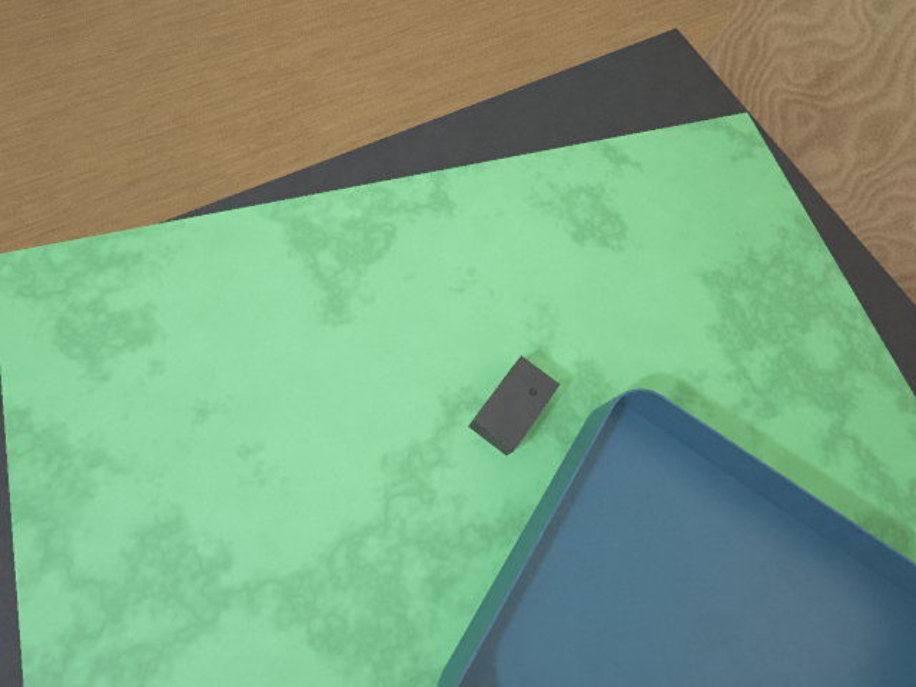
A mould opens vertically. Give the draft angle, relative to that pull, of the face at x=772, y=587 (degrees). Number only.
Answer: 90
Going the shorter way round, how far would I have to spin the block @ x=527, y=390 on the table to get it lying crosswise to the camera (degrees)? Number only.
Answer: 53
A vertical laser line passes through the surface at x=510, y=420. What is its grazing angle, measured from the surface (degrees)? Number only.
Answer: 90
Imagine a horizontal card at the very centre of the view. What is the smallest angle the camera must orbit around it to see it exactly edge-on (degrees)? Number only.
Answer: 69
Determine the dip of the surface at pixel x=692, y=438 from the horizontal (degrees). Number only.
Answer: 90
